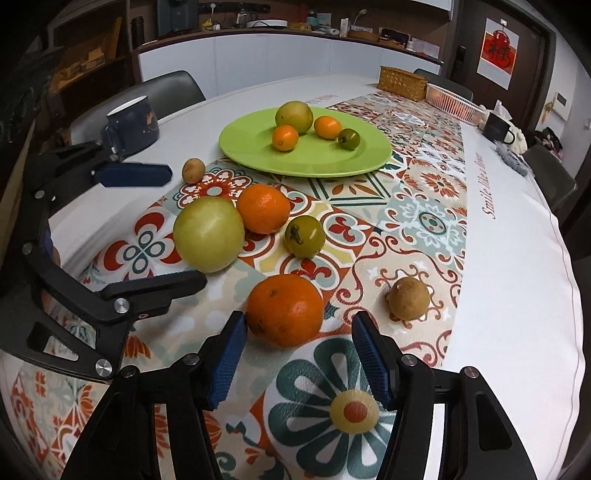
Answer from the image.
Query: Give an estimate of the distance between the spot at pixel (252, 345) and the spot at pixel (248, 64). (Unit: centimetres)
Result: around 137.0 cm
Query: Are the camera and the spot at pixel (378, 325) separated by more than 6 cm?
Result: yep
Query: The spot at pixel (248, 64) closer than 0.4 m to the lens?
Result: nope
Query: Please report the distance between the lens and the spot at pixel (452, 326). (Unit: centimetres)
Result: around 13.5 cm
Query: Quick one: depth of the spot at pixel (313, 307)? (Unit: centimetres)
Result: around 11.0 cm
